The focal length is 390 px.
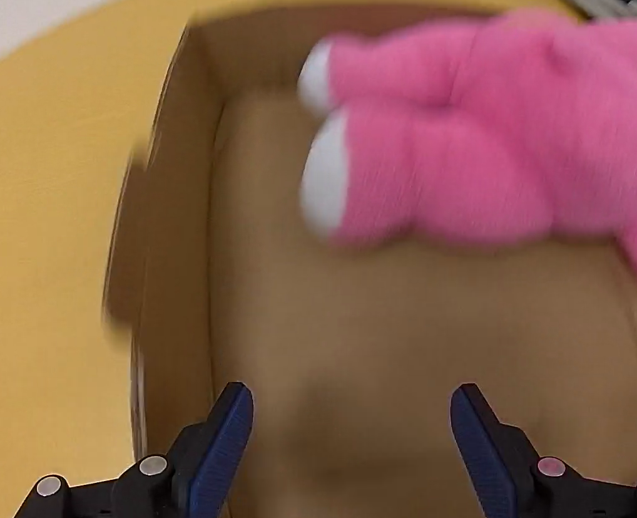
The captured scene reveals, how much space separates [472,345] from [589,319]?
0.087m

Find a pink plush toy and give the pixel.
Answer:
(514, 138)

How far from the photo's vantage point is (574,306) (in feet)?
0.648

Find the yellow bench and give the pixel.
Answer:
(1, 245)

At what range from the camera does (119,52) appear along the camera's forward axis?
344mm

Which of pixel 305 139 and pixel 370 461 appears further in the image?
pixel 305 139

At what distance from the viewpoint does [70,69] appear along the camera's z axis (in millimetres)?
342

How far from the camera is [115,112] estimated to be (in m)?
0.292

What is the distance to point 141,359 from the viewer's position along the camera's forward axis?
0.121m

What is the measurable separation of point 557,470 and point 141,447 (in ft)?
0.389

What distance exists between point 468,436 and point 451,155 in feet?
0.429

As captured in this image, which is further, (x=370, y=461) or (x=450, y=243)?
(x=450, y=243)

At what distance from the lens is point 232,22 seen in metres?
0.213

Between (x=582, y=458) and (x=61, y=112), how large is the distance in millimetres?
505

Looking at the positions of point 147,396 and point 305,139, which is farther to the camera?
point 305,139

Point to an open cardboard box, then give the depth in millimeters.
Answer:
[420, 345], 191 millimeters

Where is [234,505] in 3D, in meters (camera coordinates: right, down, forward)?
(-0.044, 0.119, 0.158)

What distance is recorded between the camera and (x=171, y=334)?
150 millimetres

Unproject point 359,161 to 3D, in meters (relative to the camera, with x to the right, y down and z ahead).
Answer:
(0.018, -0.044, 0.171)

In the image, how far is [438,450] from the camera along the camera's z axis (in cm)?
16.9
